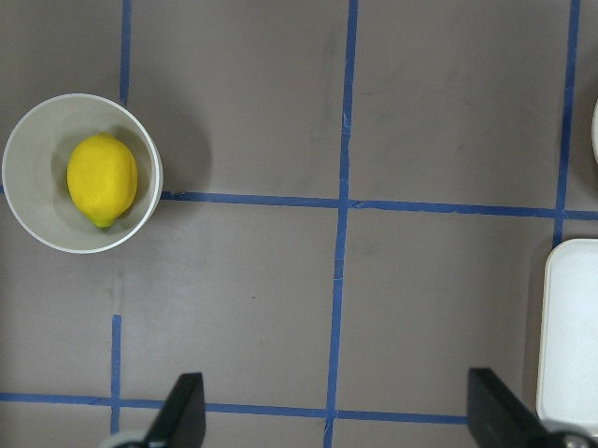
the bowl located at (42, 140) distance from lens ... 0.436 metres
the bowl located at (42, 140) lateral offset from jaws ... Left by 0.273 metres
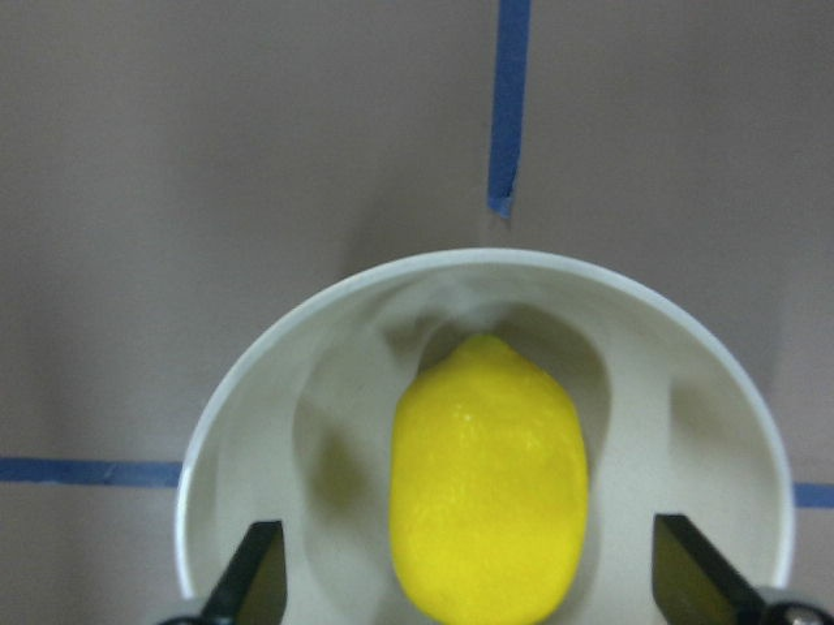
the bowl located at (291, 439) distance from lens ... 0.190 metres
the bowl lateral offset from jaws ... Left by 0.052 metres
